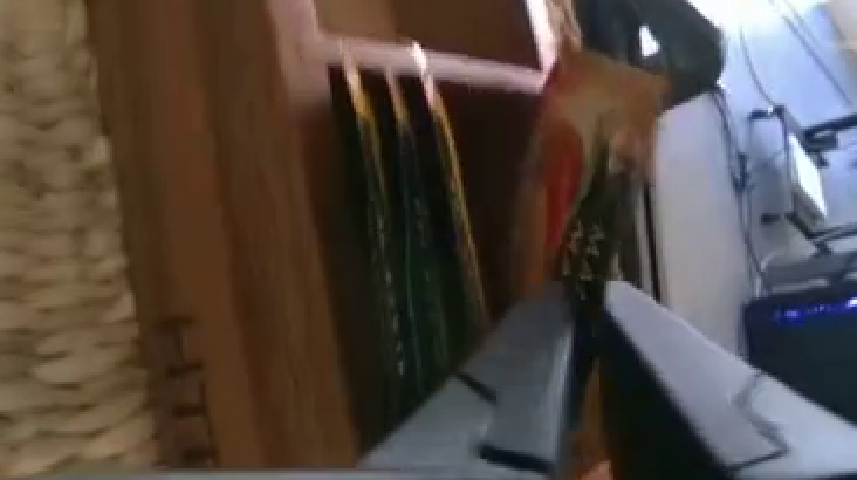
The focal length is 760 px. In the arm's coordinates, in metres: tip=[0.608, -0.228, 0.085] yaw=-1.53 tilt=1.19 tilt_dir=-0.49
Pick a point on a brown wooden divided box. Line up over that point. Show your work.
Brown wooden divided box: at (263, 108)
Going straight down, the gripper lands at: (459, 350)
Gap right in the image ~ -0.040 m
Gap up in the image ~ 0.027 m
Image right, in the arm's axes = (cos(yaw), sin(yaw)) = (cos(-1.53), sin(-1.53)) = (0.041, -0.999)
Image up, in the arm's axes = (-sin(yaw), cos(yaw)) = (0.999, 0.041)
Move = gap right * image right + gap up * image up = -0.040 * (0.041, -0.999) + 0.027 * (0.999, 0.041) = (0.025, 0.041) m
Target = tip + move = (0.608, -0.228) + (0.025, 0.041) = (0.633, -0.187) m
Distance to move = sqrt(0.025**2 + 0.041**2) = 0.048 m
Lined up already (within 0.02 m)? 0.048 >= 0.02, so no
